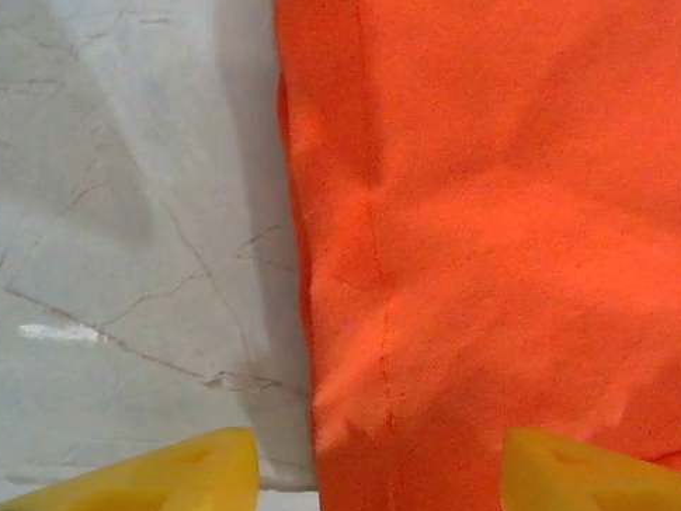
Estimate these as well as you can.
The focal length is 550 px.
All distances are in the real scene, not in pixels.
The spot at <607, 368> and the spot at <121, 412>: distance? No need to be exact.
4 in
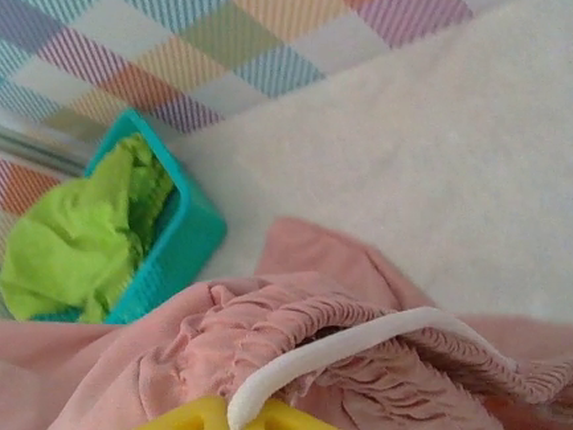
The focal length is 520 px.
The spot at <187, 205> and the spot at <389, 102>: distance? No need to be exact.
10 in
